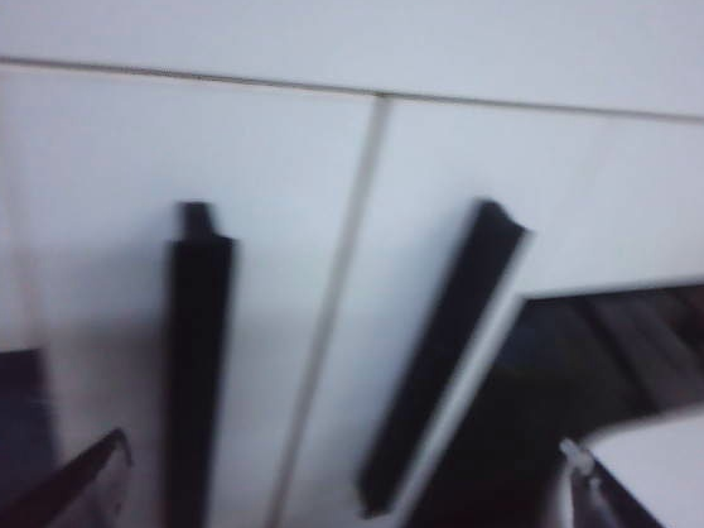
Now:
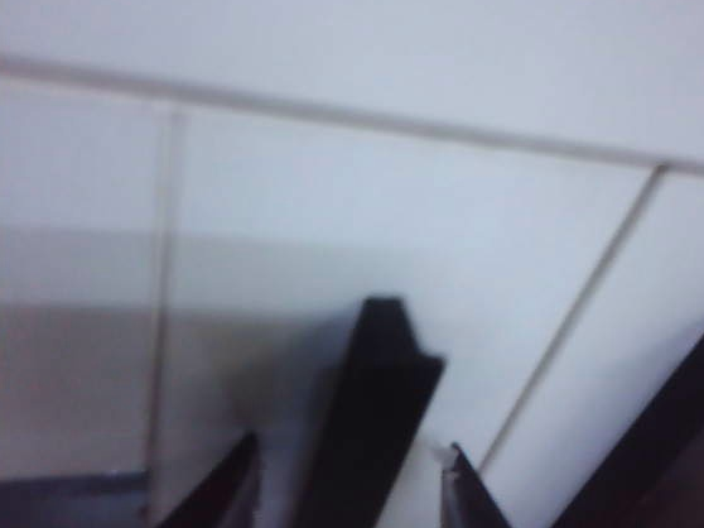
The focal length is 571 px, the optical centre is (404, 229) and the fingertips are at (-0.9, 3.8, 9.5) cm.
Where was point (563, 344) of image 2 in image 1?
[357, 232]
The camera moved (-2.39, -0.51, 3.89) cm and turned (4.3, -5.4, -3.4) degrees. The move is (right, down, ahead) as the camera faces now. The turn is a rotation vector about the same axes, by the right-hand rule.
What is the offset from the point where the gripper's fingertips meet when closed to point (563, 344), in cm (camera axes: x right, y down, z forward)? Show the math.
Match in image 1: (357, 232)
Lens distortion: small
Without the rotation = (357, 232) rotated by (-4.3, 5.4, 3.4) degrees = (409, 274)
Shift in x = 409 − 563 = -154 px
Pixels from centre = 409 − 404 = 5 px
Depth = (focal length × move right − pixels from centre × move ahead) / shift = (571 × (-2.39) − 5 × 3.89) / (-154) = (-1364.69 − 19.45) / (-154) = -1384.14 / (-154) = 9.0 cm
Right of the camera = (x − centre x) × depth / focal length = (563 − 404) × 9.0 / 571 = 2.5 cm
Down from the camera = (y − centre y) × depth / focal length = (344 − 229) × 9.0 / 571 = 1.8 cm
From the fingertips = (right, down, depth) − fingertips = (2.5, 1.8, 9.0) − (-0.9, 3.8, 9.5) = (3.4, -2.0, -0.5) cm
Between the fingers? no
